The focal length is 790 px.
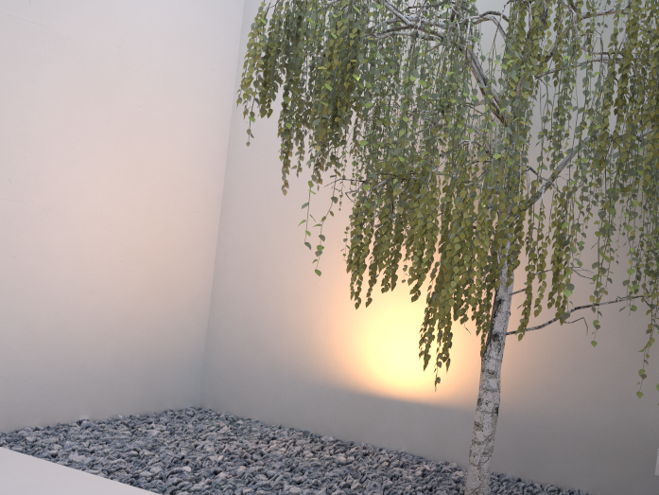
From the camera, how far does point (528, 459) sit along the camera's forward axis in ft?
12.7

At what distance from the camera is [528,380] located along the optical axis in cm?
393

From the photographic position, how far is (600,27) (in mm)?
3857

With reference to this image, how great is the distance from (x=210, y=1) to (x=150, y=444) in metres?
2.67

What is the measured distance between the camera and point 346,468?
157 inches

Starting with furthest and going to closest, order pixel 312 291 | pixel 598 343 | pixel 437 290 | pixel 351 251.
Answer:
pixel 312 291 > pixel 598 343 > pixel 351 251 > pixel 437 290

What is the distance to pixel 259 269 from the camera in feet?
17.0

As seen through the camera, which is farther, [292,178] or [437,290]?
[292,178]

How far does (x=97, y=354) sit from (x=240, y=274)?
933mm

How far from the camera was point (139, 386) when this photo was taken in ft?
16.6

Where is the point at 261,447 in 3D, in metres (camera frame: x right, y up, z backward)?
(-0.33, -1.06, -4.34)

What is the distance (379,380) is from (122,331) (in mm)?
1512

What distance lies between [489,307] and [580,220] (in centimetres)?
143

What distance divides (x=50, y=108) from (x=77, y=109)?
14cm

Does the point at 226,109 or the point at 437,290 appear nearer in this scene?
the point at 437,290

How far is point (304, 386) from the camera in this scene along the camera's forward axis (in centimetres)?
486

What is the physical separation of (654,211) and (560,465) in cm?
159

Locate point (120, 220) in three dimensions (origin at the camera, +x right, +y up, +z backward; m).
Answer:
(-1.13, 0.14, -4.88)

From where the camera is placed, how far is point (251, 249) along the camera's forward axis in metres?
5.22

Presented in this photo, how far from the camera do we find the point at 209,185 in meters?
5.34

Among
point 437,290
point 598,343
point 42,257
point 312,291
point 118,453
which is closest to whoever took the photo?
point 437,290

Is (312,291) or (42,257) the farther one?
(312,291)

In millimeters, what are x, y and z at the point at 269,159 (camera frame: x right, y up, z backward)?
(-357, 538, -5194)
